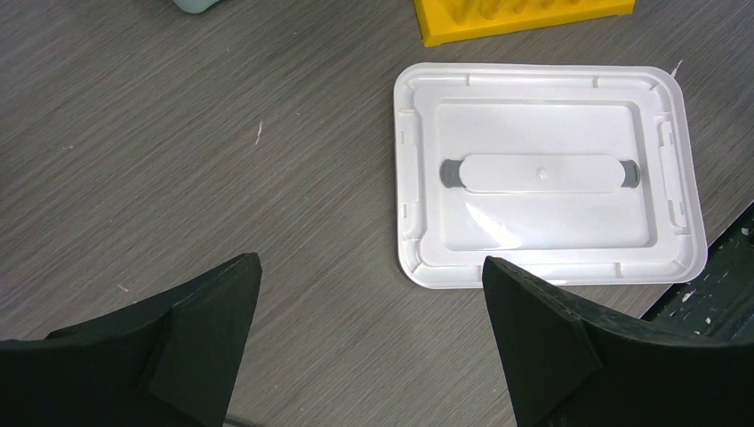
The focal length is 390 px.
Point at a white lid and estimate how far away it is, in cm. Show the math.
Pixel: (542, 107)
Endpoints: (396, 177), (694, 170)
Span in pixels = sqrt((694 - 396)**2 + (177 - 170)**2) = 298 px
True span ~ 29.2 cm
Depth = focal length * true span / span in pixels = 390 * 29.2 / 298 = 38.2 cm
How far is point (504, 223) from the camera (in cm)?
36.9
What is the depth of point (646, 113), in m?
0.39
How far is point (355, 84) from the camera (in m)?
0.39
